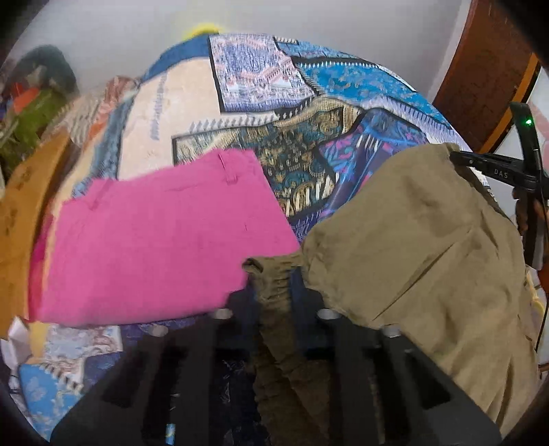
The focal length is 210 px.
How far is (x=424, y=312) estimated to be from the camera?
0.316 ft

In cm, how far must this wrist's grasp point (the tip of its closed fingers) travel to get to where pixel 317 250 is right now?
3.1

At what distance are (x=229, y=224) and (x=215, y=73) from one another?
1.032 feet

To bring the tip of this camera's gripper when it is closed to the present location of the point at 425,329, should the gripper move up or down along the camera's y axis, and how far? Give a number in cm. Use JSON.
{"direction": "down", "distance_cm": 2.9}

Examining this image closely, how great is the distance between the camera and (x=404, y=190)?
149 mm

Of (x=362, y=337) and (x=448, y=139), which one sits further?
(x=448, y=139)

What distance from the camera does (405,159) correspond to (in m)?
0.166

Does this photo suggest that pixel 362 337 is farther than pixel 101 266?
No

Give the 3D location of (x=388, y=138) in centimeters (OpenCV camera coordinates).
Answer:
(11.3, -8.3, 17.8)

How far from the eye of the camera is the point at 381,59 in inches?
44.17

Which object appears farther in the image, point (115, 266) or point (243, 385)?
point (115, 266)

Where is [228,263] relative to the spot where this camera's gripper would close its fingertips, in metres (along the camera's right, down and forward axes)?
(-0.033, -0.005, 0.015)

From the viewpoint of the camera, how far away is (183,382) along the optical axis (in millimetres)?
43

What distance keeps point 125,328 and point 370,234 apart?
0.633 ft

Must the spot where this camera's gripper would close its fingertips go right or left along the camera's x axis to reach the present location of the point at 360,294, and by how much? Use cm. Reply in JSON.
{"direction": "right", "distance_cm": 4.9}

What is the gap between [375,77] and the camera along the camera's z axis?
0.334 m

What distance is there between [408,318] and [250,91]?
1.188 ft

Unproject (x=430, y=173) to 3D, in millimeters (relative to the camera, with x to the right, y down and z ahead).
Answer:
(148, -45, 158)

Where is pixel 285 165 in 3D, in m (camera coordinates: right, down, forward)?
(0.010, -0.058, 0.213)

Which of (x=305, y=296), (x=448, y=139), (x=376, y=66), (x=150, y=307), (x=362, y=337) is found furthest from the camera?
(x=376, y=66)

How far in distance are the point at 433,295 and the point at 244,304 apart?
11.7cm

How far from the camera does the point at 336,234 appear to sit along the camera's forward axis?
130mm

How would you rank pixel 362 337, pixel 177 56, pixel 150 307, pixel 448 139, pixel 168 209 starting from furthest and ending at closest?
pixel 177 56 → pixel 448 139 → pixel 168 209 → pixel 150 307 → pixel 362 337

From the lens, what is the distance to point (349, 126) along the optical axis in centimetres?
18.9

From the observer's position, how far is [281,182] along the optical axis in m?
0.203

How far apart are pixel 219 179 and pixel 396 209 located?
0.155 meters

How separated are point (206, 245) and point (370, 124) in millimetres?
181
